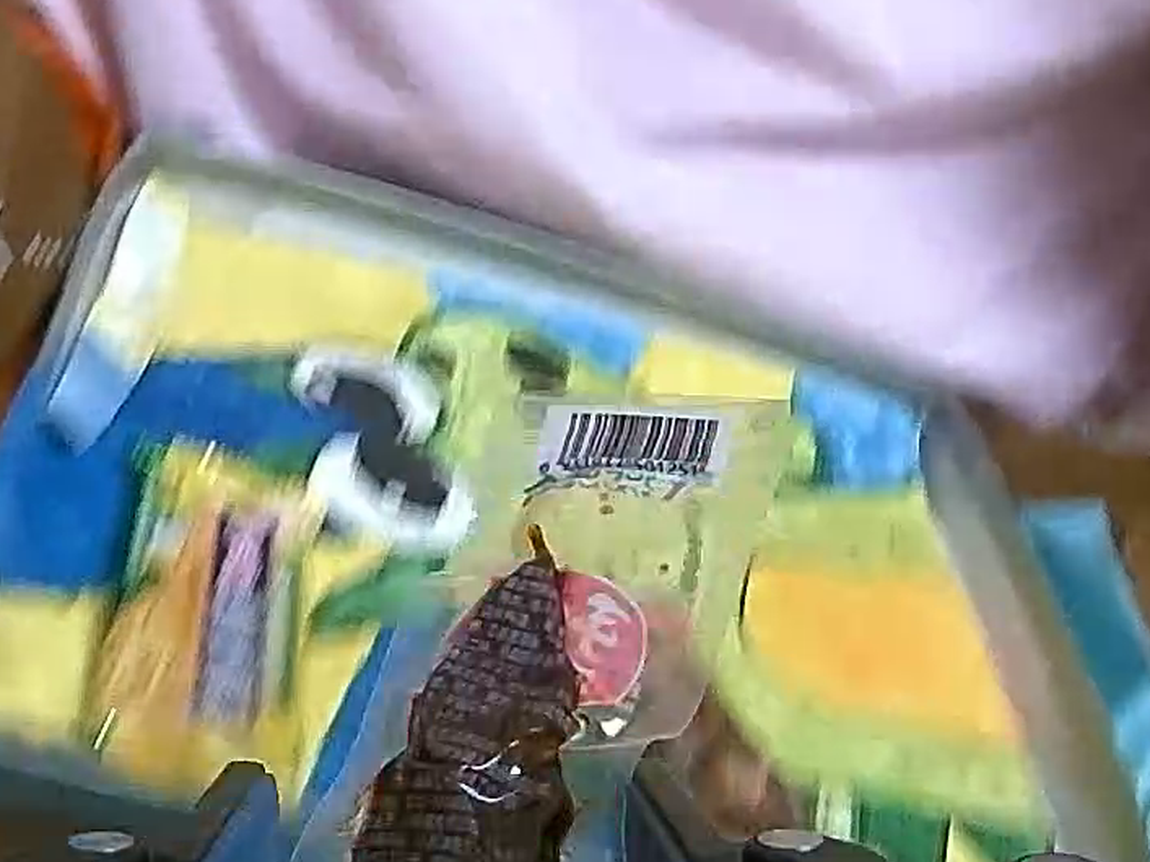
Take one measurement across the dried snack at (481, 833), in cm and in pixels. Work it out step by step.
Actual size ~ 2.5 cm
Edges: (363, 805), (561, 852)
Size in the image = sqrt((561 - 363)**2 + (852 - 805)**2) = 204 px
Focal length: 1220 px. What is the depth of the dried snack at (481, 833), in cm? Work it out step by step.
Depth = focal length * actual size / size in the image = 1220 * 2.5 / 204 = 15.0 cm
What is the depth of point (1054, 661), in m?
0.40
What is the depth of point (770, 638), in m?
0.39
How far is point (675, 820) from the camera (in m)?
0.12
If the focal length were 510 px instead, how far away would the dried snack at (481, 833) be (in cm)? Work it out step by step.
Depth = focal length * actual size / size in the image = 510 * 2.5 / 204 = 6.2 cm
